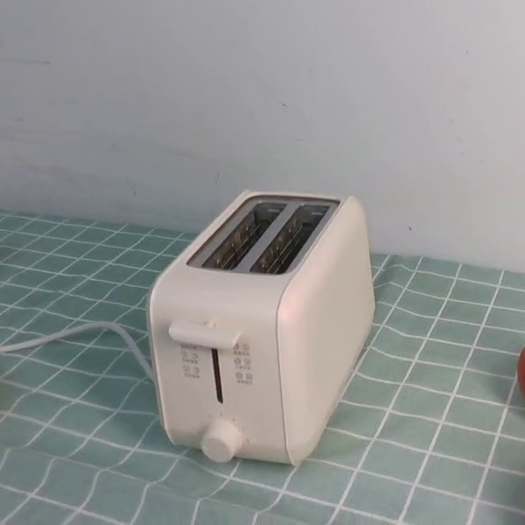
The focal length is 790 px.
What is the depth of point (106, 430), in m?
0.735
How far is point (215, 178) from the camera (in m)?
1.060
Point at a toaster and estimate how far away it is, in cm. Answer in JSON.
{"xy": [258, 332], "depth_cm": 58.9}
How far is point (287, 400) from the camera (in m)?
0.612
